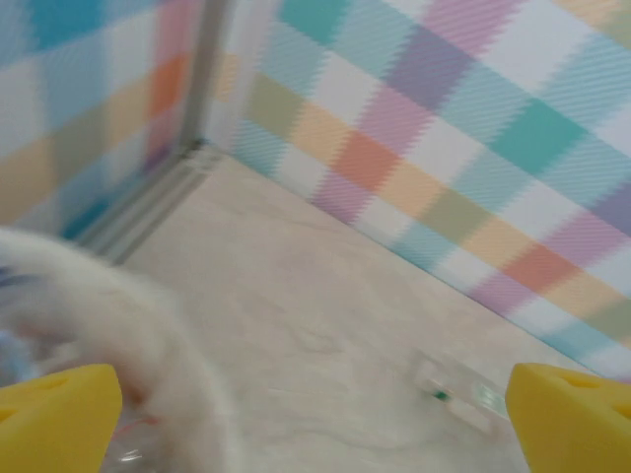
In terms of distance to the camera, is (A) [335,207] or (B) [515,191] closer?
(B) [515,191]

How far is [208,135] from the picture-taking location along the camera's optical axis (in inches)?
28.01

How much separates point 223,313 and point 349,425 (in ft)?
0.729

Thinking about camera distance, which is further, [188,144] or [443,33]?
[188,144]

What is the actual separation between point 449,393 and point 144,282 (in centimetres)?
47.2

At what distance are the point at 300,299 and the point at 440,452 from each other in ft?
0.944

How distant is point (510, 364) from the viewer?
2.215ft

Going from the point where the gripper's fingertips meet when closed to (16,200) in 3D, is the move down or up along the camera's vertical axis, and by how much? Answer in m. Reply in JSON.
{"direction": "up", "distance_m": 0.074}

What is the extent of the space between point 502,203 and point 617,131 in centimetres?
16.7

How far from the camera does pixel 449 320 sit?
2.225 feet

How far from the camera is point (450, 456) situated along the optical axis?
533 mm

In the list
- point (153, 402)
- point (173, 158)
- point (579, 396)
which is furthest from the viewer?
point (173, 158)

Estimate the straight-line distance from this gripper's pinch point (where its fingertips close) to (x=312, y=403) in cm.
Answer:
44.7

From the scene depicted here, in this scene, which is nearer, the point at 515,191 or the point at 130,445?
the point at 130,445

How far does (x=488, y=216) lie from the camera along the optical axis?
2.041 feet

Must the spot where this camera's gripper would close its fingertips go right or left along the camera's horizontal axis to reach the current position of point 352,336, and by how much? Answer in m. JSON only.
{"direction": "right", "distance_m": 0.063}

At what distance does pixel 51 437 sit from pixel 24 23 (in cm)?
35.4

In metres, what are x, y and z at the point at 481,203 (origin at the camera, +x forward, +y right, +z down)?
(0.611, 0.272, -0.054)

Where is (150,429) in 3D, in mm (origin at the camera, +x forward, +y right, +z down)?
(260, -108, 130)

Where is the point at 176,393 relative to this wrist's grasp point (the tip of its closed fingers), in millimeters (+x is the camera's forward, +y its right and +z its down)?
(116, -73, 49)

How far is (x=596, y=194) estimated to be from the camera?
1.769 feet

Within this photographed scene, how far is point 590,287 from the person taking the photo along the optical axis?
0.642 m

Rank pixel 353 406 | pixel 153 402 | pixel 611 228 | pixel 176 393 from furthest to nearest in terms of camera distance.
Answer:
1. pixel 611 228
2. pixel 353 406
3. pixel 153 402
4. pixel 176 393

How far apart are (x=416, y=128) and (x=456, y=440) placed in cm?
45.5

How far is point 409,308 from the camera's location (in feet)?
2.160

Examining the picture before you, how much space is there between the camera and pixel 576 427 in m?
0.071

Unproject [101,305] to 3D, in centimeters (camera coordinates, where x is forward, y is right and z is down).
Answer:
(20.6, -11.2, 3.7)
